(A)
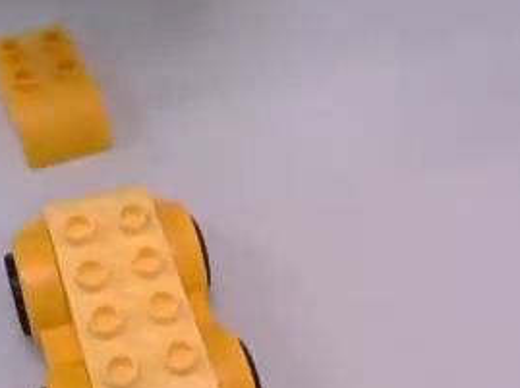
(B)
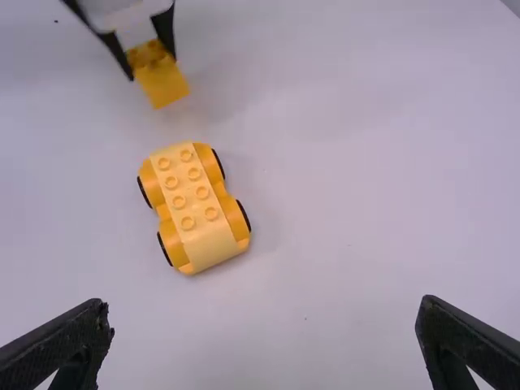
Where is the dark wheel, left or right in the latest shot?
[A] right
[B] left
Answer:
[B]
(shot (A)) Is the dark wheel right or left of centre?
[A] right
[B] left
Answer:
[B]
